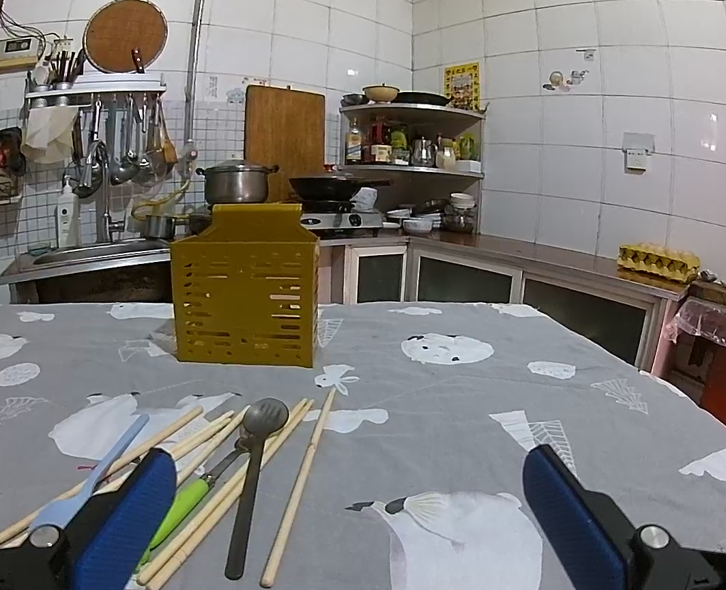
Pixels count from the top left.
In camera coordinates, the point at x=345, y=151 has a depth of 83.7 inches.
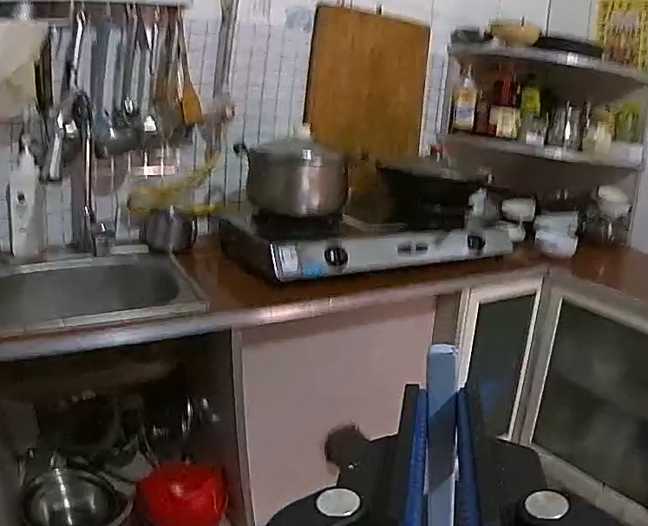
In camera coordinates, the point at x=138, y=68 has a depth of 49.1 inches.
